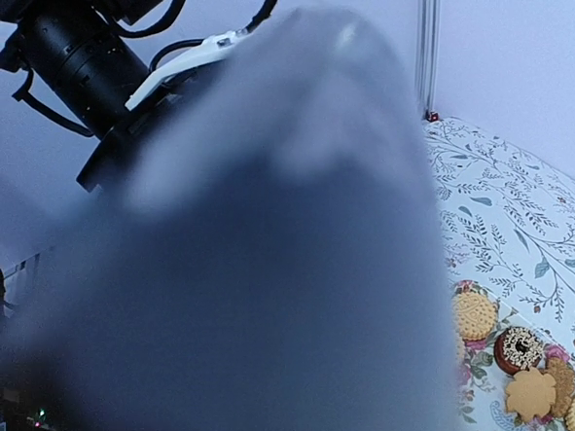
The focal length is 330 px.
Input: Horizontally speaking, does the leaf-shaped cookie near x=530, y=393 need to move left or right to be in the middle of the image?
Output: left
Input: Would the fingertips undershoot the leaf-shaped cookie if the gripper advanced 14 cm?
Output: No.
